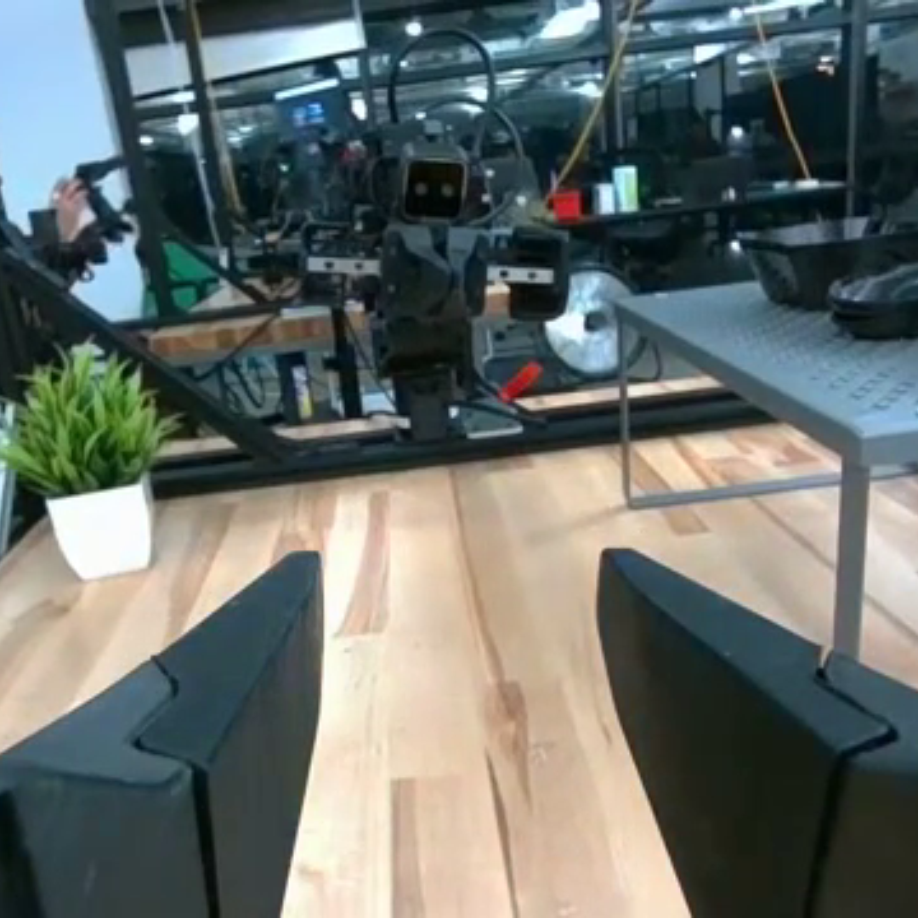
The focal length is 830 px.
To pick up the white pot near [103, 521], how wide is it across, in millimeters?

roughly 66 millimeters

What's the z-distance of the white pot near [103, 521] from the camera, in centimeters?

59.4 centimeters from the camera.

